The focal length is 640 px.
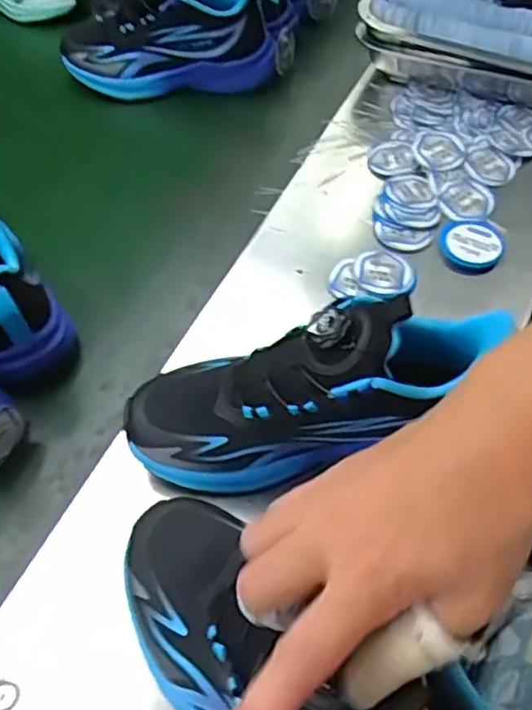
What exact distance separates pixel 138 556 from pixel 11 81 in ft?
1.952

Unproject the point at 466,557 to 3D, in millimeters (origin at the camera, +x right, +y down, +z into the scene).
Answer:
(69, 69, 217)

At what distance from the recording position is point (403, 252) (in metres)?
0.531

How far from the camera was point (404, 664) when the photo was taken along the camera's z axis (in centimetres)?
22.7

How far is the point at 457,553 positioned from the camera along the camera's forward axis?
0.217 m

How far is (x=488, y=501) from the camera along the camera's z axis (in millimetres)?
218

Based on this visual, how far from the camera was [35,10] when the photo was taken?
0.792m

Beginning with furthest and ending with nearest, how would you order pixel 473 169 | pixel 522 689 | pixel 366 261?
pixel 473 169
pixel 366 261
pixel 522 689

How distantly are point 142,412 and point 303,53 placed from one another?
0.554 meters

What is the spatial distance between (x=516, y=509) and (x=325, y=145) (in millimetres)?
481

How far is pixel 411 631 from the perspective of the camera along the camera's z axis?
226mm

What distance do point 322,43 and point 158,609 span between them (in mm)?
664

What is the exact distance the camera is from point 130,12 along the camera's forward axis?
65.2cm

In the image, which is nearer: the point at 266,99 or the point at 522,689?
the point at 522,689

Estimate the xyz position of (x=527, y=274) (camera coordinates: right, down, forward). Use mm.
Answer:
(212, -65, 511)

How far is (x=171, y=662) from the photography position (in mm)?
319

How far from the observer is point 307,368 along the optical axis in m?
0.355

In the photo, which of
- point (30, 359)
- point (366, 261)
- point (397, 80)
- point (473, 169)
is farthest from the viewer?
point (397, 80)

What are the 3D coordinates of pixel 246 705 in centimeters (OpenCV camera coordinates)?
(-0.6, 11.6, 21.2)

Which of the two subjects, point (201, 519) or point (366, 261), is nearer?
point (201, 519)

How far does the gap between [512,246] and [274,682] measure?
42.4 centimetres

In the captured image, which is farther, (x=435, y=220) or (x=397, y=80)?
(x=397, y=80)

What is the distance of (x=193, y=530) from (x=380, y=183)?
0.375 metres
